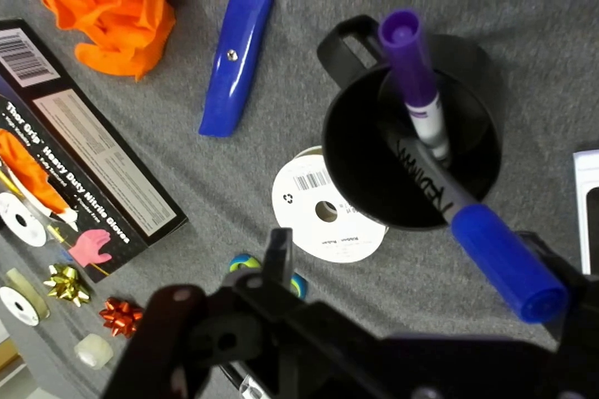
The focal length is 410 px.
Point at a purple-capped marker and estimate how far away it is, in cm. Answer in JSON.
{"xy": [399, 28], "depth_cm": 14.2}
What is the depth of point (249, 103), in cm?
33.6
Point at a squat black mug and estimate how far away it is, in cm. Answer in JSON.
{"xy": [375, 184], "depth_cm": 22.4}
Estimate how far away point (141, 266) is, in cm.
52.3
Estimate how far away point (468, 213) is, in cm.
16.2
